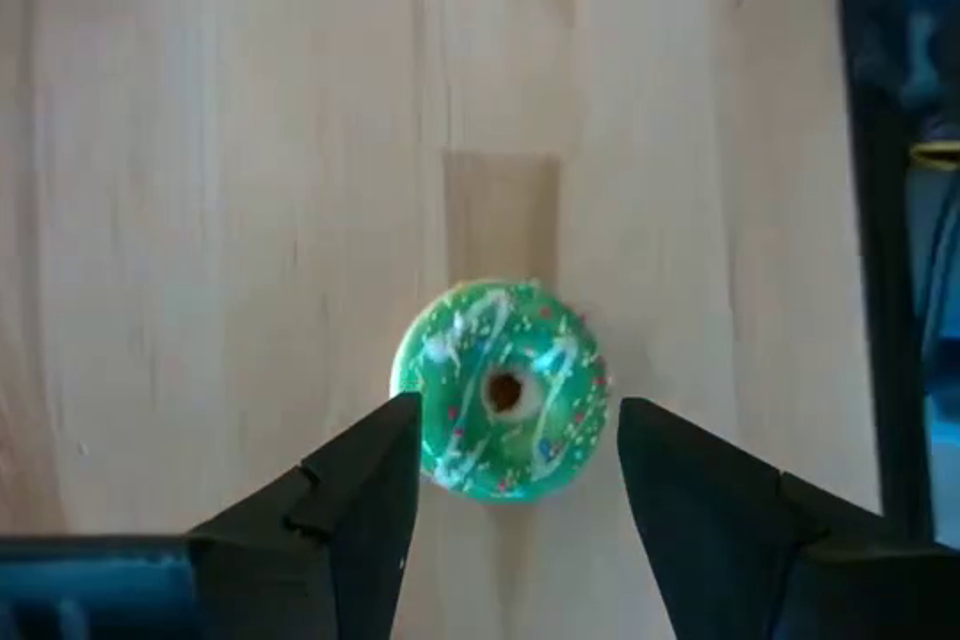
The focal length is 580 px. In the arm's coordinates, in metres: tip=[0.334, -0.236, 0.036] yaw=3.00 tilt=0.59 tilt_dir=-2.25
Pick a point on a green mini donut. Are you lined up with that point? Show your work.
Green mini donut: at (500, 384)
Where the gripper would land: (508, 425)
Offset right in the picture ≈ -0.001 m
Offset up in the picture ≈ 0.008 m
Picture right, in the arm's axes = (cos(yaw), sin(yaw)) = (cos(3.00), sin(3.00)) = (-0.990, 0.141)
Picture up, in the arm's axes = (-sin(yaw), cos(yaw)) = (-0.141, -0.990)
Move = offset right · picture right + offset up · picture up = -0.001 · (-0.990, 0.141) + 0.008 · (-0.141, -0.990) = (0.000, -0.008) m
Target = tip + move = (0.334, -0.236) + (0.000, -0.008) = (0.334, -0.244) m
Distance to move = √(0.000² + (-0.008)²) = 0.008 m
Lined up (within 0.02 m)? 0.008 < 0.02, so yes
